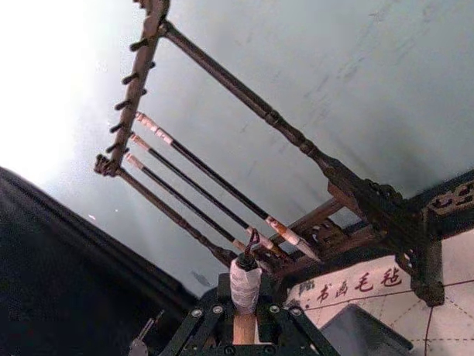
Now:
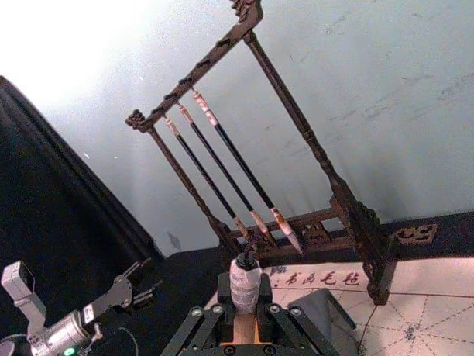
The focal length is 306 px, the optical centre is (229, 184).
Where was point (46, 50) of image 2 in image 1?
[20, 126]
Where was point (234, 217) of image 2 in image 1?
[233, 240]
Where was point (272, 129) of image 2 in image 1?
[248, 130]
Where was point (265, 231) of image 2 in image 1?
[271, 247]
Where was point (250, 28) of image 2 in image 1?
[162, 16]
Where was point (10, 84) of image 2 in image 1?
[6, 170]
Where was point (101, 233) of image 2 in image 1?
[126, 291]
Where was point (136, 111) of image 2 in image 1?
[99, 156]
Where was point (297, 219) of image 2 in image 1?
[300, 223]
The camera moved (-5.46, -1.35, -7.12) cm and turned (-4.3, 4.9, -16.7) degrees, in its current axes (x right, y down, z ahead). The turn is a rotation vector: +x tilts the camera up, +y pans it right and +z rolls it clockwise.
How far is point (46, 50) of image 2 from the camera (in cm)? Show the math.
Match in image 1: (20, 126)
Lens distortion: small
With the camera's turn undone = (20, 126) rotated by (4.3, -4.9, 16.7) degrees = (5, 30)
Disparity in x = 5 - 46 = -41 px
Pixels from centre = 5 - 229 = -224 px
Depth = (focal length * move right - pixels from centre * move ahead) / disparity = (306 * (-5.46) - (-224) * (-7.12)) / (-41) = (-1670.76 - 1594.88) / (-41) = -3265.64 / (-41) = 79.6 cm
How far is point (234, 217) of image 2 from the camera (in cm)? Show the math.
Match in image 1: (233, 240)
Lens distortion: small
With the camera's turn undone = (233, 240) rotated by (4.3, -4.9, 16.7) degrees = (194, 212)
Disparity in x = 194 - 234 = -40 px
Pixels from centre = 194 - 229 = -35 px
Depth = (focal length * move right - pixels from centre * move ahead) / disparity = (306 * (-5.46) - (-35) * (-7.12)) / (-40) = (-1670.76 - 249.2) / (-40) = -1919.96 / (-40) = 48.0 cm
